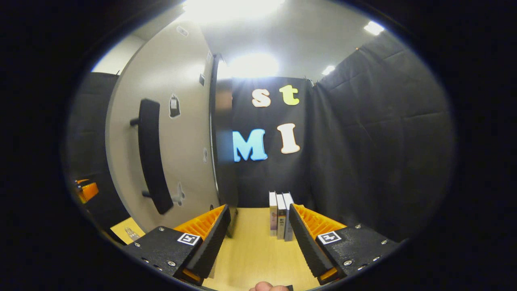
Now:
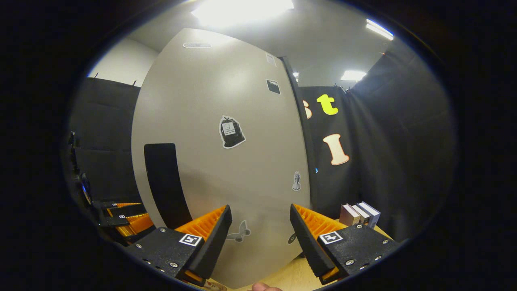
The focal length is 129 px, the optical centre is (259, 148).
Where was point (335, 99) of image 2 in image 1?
[298, 90]
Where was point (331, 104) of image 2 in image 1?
[293, 94]
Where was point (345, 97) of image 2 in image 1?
[311, 89]
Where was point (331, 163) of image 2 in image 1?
[281, 151]
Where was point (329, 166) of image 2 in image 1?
[278, 153]
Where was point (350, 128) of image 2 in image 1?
[308, 120]
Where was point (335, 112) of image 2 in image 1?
[296, 103]
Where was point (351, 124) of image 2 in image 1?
[309, 116]
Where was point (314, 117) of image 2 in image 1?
[273, 106]
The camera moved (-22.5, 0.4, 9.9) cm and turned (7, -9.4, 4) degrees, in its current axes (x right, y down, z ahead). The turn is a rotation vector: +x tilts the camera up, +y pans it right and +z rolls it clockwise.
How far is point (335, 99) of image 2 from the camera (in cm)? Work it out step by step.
Match in image 1: (298, 90)
Lens distortion: too large to triangulate
Depth ~ 113.6 cm
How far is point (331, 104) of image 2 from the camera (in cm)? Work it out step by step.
Match in image 1: (293, 94)
Lens distortion: too large to triangulate
Depth ~ 112.7 cm
